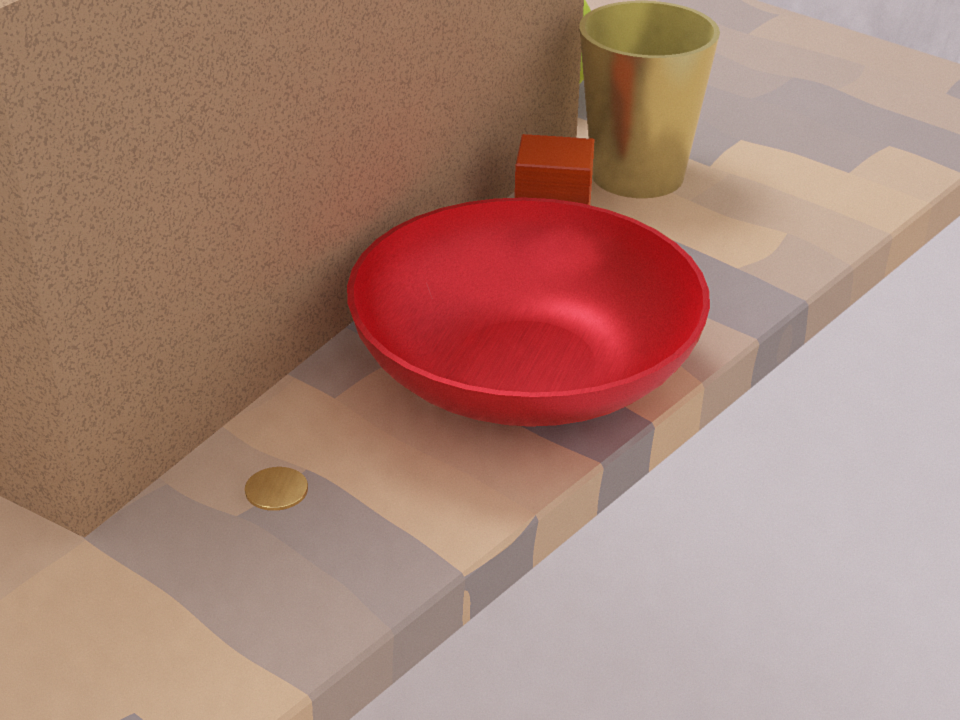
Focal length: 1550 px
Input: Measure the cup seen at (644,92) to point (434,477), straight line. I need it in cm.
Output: About 25.8 centimeters
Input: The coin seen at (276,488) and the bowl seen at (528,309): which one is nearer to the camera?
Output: The coin
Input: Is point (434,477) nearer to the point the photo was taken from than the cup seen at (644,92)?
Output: Yes
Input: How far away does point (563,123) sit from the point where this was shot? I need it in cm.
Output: About 86.6 centimeters
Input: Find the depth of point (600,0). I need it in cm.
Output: About 105.7 centimeters
